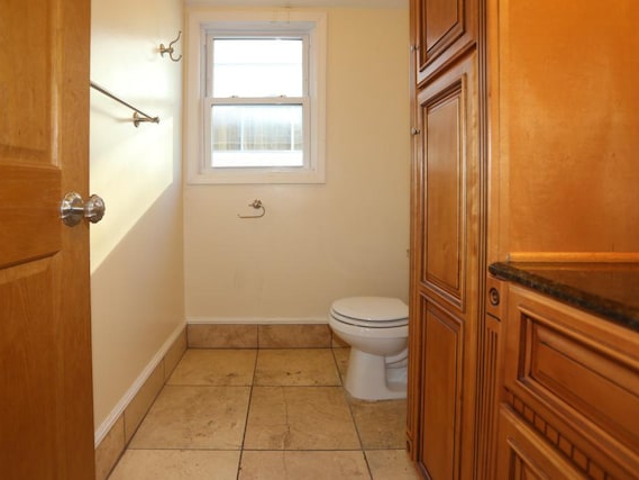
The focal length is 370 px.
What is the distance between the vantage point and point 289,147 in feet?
8.33

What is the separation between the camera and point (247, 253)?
2473mm

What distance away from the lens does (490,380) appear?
83 centimetres

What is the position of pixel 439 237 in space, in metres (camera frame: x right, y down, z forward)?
(0.35, -0.01, 1.08)

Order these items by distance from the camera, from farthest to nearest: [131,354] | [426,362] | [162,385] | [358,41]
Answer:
[358,41]
[162,385]
[131,354]
[426,362]

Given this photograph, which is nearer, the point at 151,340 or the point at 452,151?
the point at 452,151

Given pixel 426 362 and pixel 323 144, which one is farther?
pixel 323 144

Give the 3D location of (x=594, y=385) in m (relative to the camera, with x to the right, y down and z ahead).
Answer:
(0.41, 0.22, 0.57)

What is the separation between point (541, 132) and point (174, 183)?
196cm

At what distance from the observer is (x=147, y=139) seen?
1747 mm

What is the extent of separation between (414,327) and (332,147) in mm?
1524

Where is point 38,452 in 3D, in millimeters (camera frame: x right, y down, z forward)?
(-505, 382, 648)

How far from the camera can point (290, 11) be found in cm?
242

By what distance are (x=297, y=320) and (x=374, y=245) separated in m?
0.73

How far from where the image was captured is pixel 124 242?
1470mm

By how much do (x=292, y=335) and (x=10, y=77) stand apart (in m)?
2.14

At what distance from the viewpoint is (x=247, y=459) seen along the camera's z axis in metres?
1.39

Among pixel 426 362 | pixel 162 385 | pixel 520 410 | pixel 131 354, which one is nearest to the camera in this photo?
pixel 520 410

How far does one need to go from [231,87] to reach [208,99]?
0.61 feet

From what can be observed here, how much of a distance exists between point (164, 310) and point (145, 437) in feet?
2.26

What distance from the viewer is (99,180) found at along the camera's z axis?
1274mm

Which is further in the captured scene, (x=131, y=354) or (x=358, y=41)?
(x=358, y=41)

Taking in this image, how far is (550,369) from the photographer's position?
0.66 m
